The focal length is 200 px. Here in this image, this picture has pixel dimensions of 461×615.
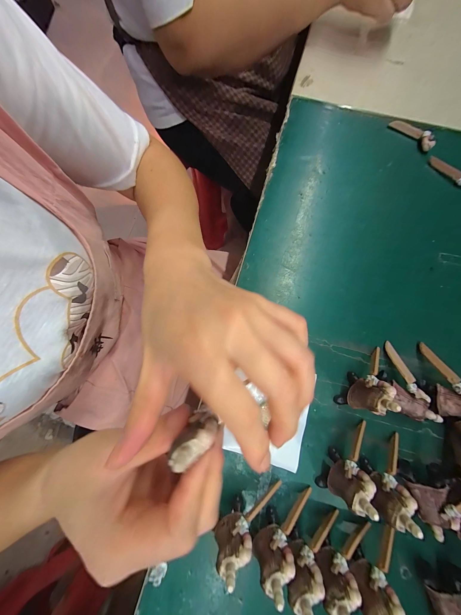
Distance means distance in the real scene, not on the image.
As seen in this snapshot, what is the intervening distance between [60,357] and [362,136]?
0.464 meters

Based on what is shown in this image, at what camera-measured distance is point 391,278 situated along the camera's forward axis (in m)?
0.245

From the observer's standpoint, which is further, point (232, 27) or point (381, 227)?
point (232, 27)

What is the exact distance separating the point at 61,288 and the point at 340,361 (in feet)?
0.916

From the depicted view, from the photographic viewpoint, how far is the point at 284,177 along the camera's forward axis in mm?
278

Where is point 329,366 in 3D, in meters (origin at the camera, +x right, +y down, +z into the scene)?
(0.110, 0.065, 0.226)

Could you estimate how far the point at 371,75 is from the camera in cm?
35.4

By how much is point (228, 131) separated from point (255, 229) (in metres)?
0.420

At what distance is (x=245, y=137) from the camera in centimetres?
50.7

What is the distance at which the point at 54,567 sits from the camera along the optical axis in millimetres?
668

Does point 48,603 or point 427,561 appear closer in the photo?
point 427,561

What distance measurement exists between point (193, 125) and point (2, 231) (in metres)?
0.559

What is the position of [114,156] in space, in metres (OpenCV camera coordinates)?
(-0.116, -0.150, 0.203)

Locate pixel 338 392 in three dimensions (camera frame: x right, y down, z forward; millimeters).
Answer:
(117, 92, 221)

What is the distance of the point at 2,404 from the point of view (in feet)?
0.494

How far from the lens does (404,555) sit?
19.2cm

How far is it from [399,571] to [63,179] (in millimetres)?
476

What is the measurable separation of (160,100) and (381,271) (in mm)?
650

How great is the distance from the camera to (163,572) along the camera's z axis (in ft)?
0.627

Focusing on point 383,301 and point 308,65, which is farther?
point 308,65

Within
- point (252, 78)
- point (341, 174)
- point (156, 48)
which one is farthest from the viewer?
point (252, 78)

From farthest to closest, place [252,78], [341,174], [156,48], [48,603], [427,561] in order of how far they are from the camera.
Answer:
[48,603] > [252,78] > [156,48] > [341,174] > [427,561]

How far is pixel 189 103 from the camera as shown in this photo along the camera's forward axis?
490mm
